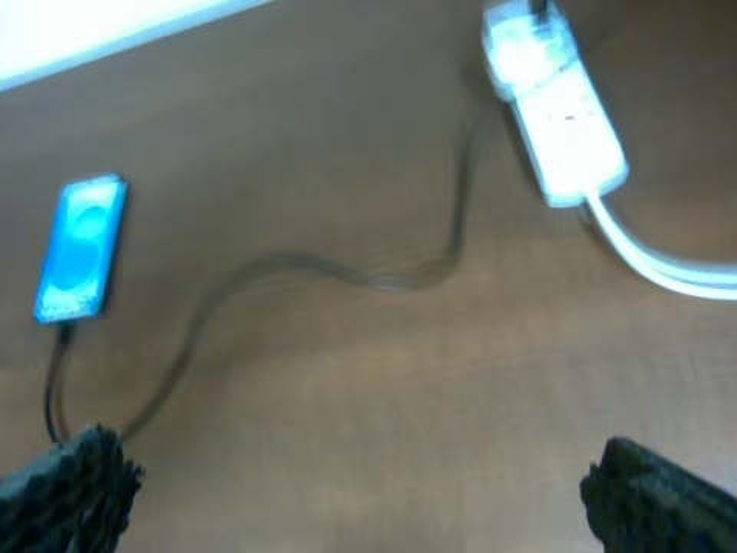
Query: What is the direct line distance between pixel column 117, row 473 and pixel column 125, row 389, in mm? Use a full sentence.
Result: A string stretched from pixel column 117, row 473 to pixel column 125, row 389 would measure 383 millimeters.
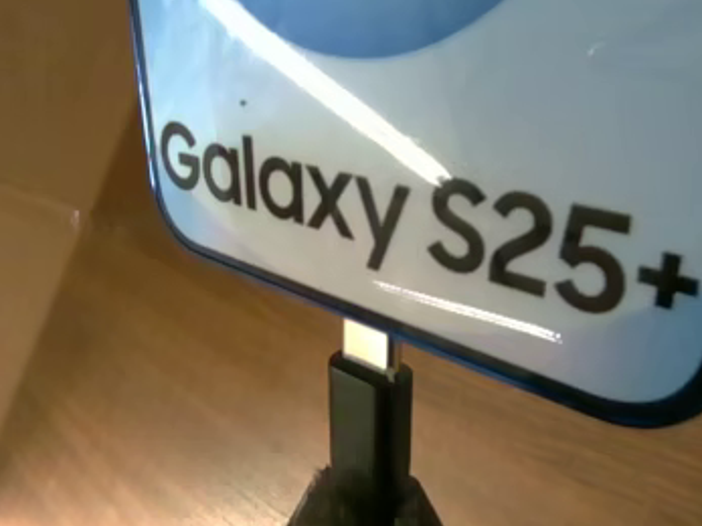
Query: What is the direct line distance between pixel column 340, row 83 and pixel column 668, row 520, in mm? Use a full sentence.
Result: A string stretched from pixel column 340, row 83 to pixel column 668, row 520 would measure 364 millimeters.
